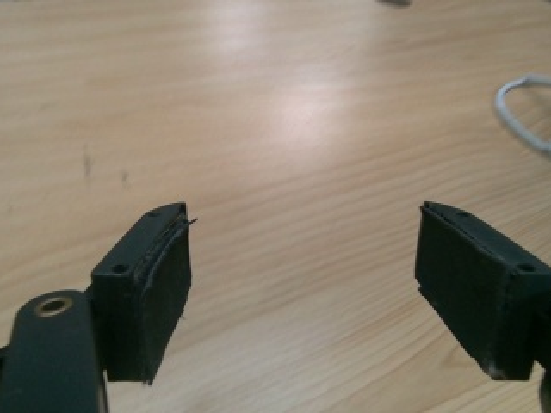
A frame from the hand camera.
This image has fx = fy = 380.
Checking: how far is the spot at pixel column 269, row 253 from my camera right now? A rough figure will do.

From the viewpoint of this photo, the spot at pixel column 269, row 253 is 20 centimeters away.

Which object, the spot at pixel column 359, row 135 or the spot at pixel column 102, row 19, has more distance to the camera?

Of the spot at pixel column 359, row 135 and the spot at pixel column 102, row 19, the one with the larger depth is the spot at pixel column 102, row 19.

If I drew a straight line from the spot at pixel column 359, row 135 to the spot at pixel column 269, row 253, how long would it be? A rough figure will do.

distance from the spot at pixel column 359, row 135 to the spot at pixel column 269, row 253 is roughly 13 centimeters

